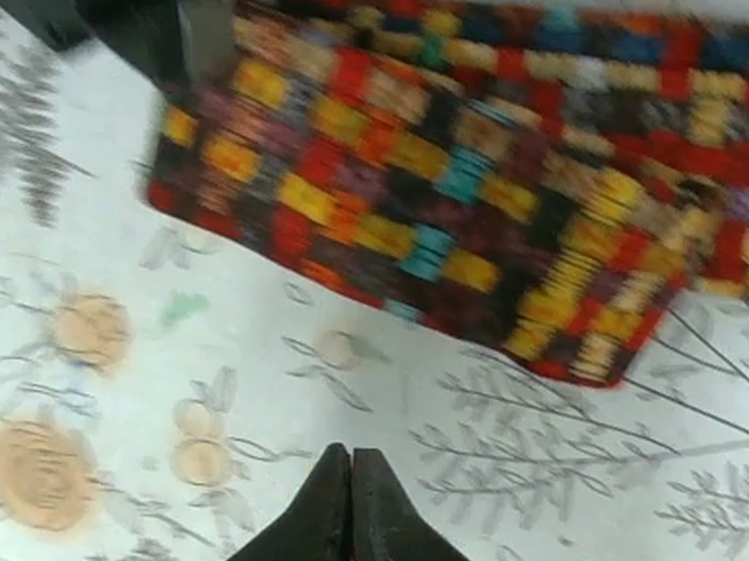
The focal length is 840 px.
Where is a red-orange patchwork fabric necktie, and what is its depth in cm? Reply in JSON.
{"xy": [513, 169], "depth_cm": 14.8}
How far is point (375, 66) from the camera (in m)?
0.150
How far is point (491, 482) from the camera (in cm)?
17.4
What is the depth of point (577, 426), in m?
0.167
